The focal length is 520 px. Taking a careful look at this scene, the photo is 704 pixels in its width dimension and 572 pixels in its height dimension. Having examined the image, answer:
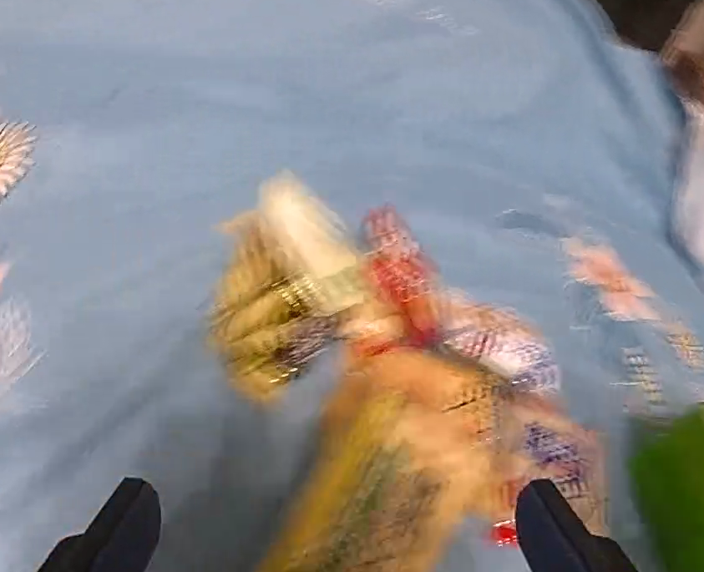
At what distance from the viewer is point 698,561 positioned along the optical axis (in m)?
0.211

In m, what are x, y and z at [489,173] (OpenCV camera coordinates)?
(0.135, -0.113, 0.486)

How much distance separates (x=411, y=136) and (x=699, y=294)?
1.418ft

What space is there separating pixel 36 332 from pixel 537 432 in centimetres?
25.9

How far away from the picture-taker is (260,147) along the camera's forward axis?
1.199ft

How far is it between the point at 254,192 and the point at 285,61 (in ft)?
0.667

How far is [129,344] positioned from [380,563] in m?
0.145

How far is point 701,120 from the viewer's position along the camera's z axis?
0.557m

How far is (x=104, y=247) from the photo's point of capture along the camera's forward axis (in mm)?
251

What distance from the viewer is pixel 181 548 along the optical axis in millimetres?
164

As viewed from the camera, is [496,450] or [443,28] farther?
[443,28]

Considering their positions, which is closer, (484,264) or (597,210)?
(484,264)

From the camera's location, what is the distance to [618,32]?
126.6cm

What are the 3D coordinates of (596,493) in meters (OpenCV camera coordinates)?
(0.135, 0.110, 0.241)

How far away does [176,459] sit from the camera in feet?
0.619

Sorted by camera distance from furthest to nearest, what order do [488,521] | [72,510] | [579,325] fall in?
1. [579,325]
2. [488,521]
3. [72,510]

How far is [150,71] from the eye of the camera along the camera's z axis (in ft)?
1.296

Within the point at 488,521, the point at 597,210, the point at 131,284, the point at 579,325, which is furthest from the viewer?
the point at 597,210

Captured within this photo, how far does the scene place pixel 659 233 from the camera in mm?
626

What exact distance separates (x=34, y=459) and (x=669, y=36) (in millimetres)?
1691

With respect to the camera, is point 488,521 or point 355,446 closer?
point 355,446

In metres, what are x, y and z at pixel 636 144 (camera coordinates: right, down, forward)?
(0.376, -0.198, 0.591)

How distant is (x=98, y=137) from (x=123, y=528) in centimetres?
28.7
